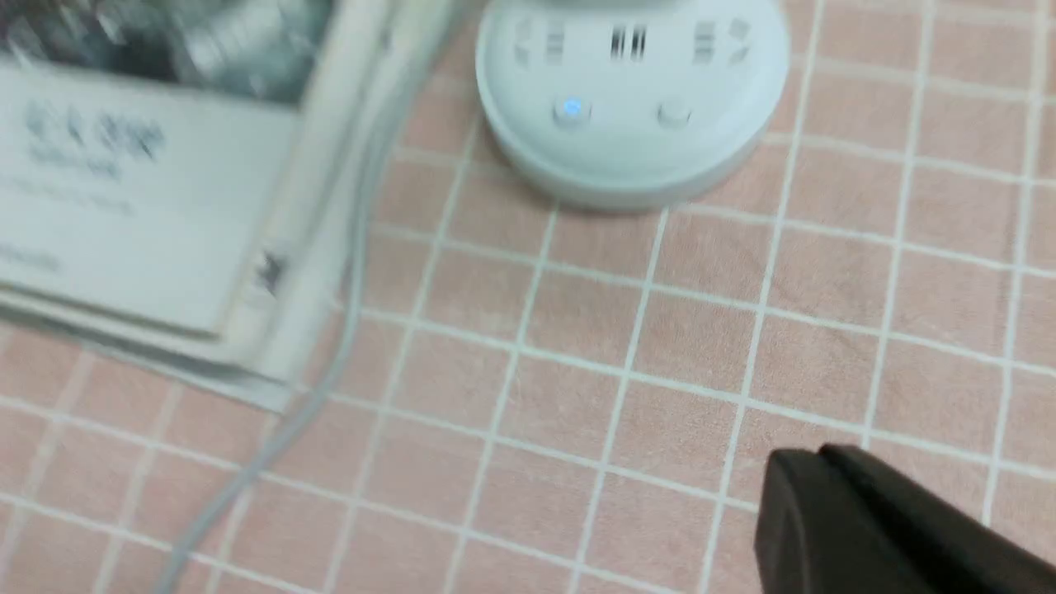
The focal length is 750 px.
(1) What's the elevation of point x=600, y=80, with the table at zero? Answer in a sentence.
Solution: It's 2.8 cm up.
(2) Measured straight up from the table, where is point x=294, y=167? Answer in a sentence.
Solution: It's 2.8 cm up.
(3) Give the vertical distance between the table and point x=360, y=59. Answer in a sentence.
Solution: It's 2.0 cm up.
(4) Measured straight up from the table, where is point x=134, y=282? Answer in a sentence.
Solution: Its height is 3.6 cm.
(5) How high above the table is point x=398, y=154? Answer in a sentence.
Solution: It's 0.0 cm up.
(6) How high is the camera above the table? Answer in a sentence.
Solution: It's 31.0 cm up.
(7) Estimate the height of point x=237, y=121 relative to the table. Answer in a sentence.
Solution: Its height is 3.3 cm.
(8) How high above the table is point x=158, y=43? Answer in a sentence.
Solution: Its height is 3.2 cm.
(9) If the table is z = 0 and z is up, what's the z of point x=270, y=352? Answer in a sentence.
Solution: Its height is 1.5 cm.
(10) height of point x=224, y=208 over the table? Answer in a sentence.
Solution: It's 3.4 cm up.
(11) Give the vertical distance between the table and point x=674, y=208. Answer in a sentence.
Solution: It's 0.0 cm up.
